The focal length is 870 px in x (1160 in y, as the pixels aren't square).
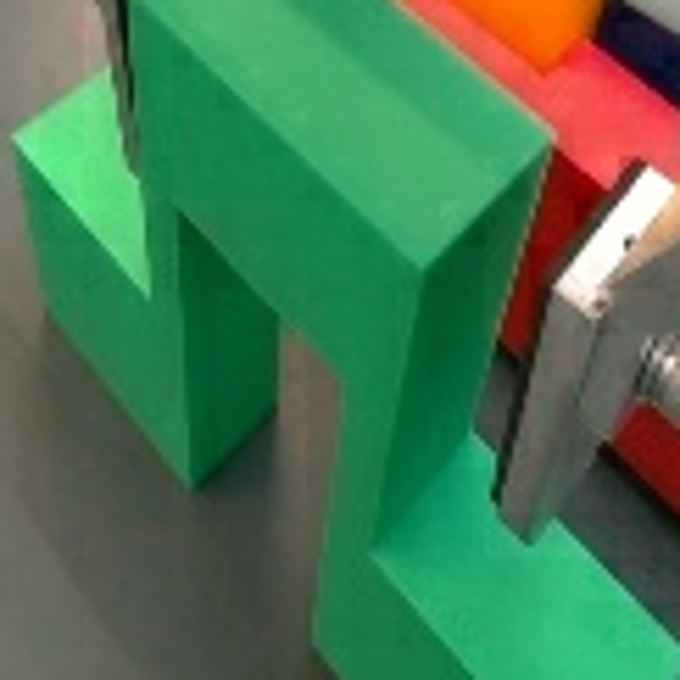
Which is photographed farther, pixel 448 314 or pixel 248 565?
pixel 248 565

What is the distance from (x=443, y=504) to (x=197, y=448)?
6.5 cm

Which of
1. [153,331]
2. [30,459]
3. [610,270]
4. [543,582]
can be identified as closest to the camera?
[610,270]

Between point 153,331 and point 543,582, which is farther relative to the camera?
point 153,331

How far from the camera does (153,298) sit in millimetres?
178

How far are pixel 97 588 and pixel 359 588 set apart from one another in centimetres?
6.7

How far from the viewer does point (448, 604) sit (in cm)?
15.1

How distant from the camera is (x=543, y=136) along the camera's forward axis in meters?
0.128

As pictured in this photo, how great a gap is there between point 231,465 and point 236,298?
42 mm

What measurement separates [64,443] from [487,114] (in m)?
0.129

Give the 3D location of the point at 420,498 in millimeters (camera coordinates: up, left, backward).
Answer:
(-22, -15, -162)

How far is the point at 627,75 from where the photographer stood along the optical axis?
21.3cm

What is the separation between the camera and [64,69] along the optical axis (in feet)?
0.912

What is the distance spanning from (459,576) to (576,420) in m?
0.040

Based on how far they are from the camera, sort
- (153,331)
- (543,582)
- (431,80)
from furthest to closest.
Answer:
(153,331) → (543,582) → (431,80)

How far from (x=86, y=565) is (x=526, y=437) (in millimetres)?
112

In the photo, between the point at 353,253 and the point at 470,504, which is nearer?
the point at 353,253

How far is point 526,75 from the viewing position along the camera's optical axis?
20.9cm

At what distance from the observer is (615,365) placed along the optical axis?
0.114 m

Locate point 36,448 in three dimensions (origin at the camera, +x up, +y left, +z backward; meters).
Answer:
(-0.020, 0.075, -0.210)

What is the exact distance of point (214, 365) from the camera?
18.9 cm

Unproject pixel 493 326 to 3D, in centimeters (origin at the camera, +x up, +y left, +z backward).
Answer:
(0.1, -2.5, -14.8)

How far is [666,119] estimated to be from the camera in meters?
0.206
